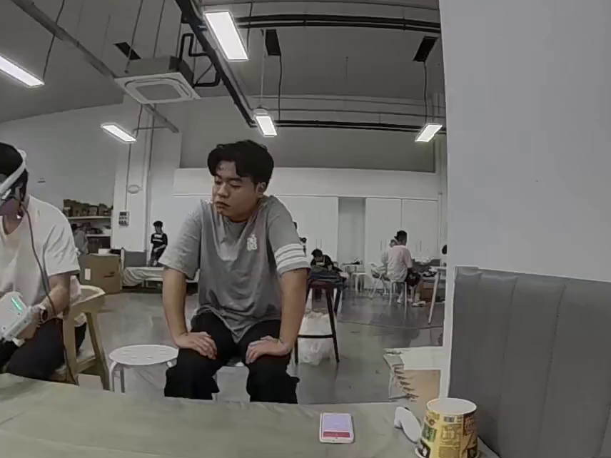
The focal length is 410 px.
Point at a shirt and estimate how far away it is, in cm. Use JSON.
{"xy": [233, 257], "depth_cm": 143.1}
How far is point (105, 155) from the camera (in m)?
7.923
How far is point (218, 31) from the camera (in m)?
4.033
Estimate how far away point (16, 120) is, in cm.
772.7
